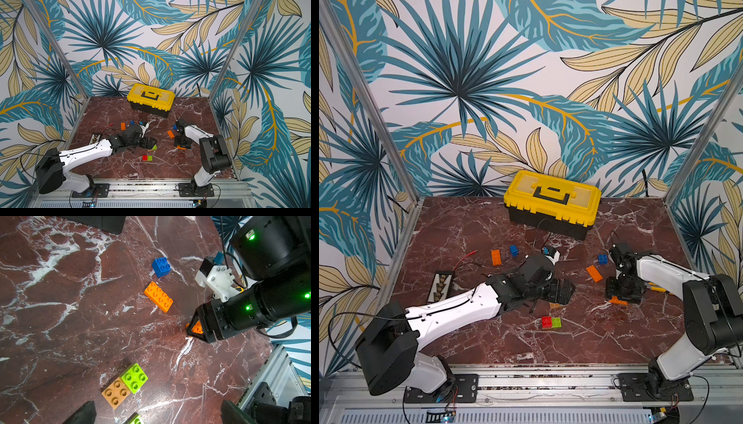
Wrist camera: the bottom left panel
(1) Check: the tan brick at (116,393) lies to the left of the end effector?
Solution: yes
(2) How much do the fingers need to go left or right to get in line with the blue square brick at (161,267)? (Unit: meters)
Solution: Roughly 0.009 metres to the right for the blue square brick at (161,267).
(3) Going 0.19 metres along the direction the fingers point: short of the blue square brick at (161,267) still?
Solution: yes
